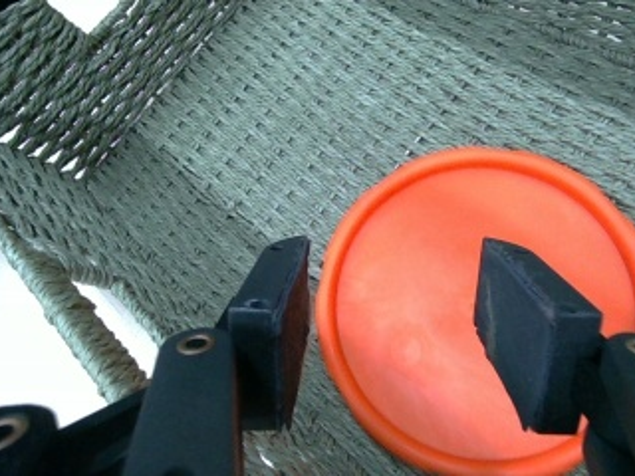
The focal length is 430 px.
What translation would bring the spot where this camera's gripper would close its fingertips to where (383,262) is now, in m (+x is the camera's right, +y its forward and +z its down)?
(0.016, 0.104, 0.006)

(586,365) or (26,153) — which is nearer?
(586,365)

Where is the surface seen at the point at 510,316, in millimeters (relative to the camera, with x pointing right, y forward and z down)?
(39, 84, 16)

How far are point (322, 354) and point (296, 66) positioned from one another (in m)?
0.194

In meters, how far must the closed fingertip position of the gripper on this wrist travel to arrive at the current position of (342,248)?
0.110

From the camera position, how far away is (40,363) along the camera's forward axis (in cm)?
30.7

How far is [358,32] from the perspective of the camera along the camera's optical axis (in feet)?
0.938

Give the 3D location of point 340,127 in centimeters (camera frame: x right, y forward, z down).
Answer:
(1.5, 27.0, -6.9)

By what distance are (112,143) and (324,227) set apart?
18.2 cm

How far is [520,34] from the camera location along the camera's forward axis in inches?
9.52

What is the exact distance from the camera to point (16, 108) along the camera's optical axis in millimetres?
269

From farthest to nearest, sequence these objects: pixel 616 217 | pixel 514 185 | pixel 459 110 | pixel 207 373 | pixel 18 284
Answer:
pixel 18 284, pixel 459 110, pixel 514 185, pixel 616 217, pixel 207 373

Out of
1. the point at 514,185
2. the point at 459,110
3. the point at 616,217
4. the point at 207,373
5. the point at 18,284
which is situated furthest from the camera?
the point at 18,284

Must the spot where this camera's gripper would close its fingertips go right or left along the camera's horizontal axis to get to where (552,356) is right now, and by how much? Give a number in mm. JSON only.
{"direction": "right", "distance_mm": 22}

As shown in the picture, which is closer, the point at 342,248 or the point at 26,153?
the point at 342,248

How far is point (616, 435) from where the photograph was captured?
2.32 inches

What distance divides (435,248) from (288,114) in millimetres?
139

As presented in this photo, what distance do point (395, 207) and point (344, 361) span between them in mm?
82

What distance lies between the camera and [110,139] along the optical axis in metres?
0.319

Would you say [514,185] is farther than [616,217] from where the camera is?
Yes

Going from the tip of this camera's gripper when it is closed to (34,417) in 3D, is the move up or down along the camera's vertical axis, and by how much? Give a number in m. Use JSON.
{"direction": "down", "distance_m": 0.017}

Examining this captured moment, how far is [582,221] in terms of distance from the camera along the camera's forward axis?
19.0 cm

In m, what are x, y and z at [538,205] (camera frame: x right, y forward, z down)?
(0.106, 0.199, -0.016)

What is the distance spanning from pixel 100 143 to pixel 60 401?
0.575 ft

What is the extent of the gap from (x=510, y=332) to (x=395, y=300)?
0.125 metres

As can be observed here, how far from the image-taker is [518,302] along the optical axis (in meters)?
0.081

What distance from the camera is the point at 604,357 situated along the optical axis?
6.3 centimetres
